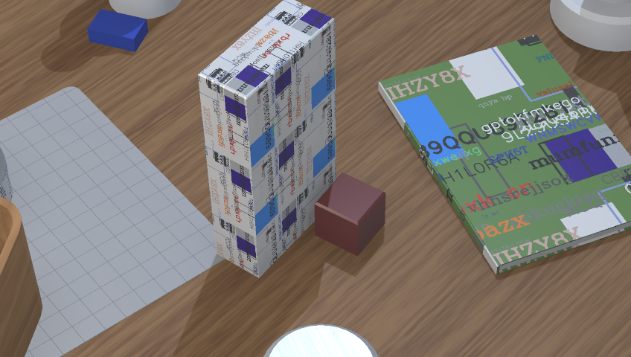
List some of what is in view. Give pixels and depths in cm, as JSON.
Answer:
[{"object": "box", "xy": [270, 133], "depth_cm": 90.5}, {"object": "cube", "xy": [350, 213], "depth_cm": 97.6}]

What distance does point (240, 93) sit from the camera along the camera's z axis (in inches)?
34.01

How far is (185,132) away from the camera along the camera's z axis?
3.541 ft

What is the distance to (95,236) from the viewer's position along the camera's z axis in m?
1.011

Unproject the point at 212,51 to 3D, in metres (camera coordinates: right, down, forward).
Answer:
(-0.080, -0.098, 1.138)

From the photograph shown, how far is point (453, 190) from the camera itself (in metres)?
1.023

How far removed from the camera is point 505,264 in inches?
38.67

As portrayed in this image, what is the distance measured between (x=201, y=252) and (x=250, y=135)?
0.471ft

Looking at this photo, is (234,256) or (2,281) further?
(234,256)

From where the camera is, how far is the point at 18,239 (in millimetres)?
902

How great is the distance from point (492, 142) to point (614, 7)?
6.10 inches

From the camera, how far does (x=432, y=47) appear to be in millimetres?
1137

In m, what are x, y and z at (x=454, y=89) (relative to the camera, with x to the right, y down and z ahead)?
(0.103, -0.066, 1.091)

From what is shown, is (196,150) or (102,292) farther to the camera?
(196,150)

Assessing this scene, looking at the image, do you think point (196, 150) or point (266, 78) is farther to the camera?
point (196, 150)

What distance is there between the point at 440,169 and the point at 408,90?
0.272ft

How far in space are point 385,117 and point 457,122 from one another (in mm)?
55

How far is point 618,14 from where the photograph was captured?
1108mm
